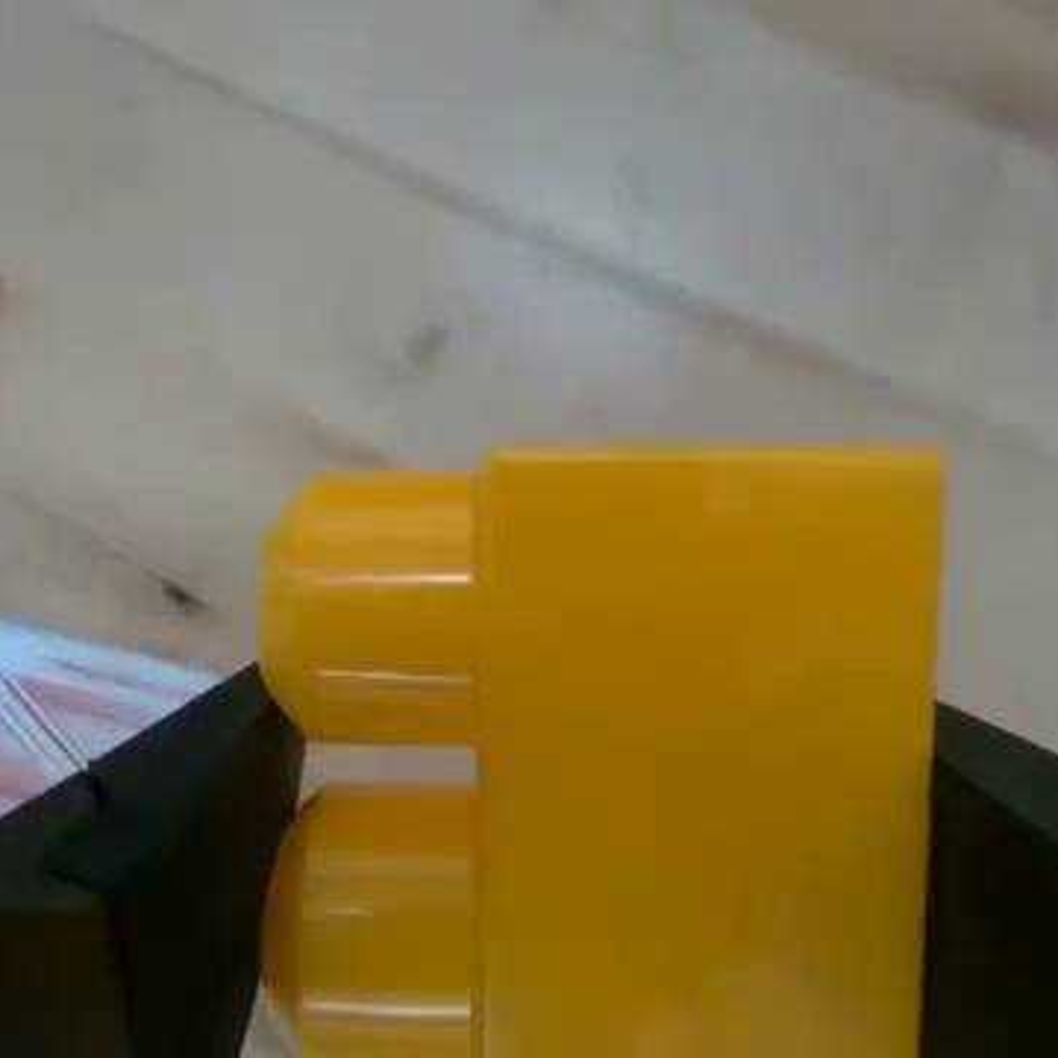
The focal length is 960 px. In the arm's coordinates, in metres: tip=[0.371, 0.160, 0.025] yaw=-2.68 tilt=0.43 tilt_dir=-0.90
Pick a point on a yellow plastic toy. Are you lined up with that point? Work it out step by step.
Yellow plastic toy: at (639, 618)
Where the gripper would land: (557, 695)
Error right in the image ≈ 0.007 m
Error up in the image ≈ 0.010 m
Image right, in the arm's axes = (cos(yaw), sin(yaw)) = (cos(-2.68), sin(-2.68)) = (-0.895, -0.445)
Image up, in the arm's axes = (-sin(yaw), cos(yaw)) = (0.445, -0.895)
Move = error right × image right + error up × image up = 0.007 × (-0.895, -0.445) + 0.010 × (0.445, -0.895) = (-0.002, -0.012) m
Goal = tip + move = (0.371, 0.160) + (-0.002, -0.012) = (0.369, 0.148) m
Length of the move = √((-0.002)² + (-0.012)²) = 0.012 m
Lined up (within 0.02 m)? 0.012 < 0.02, so yes
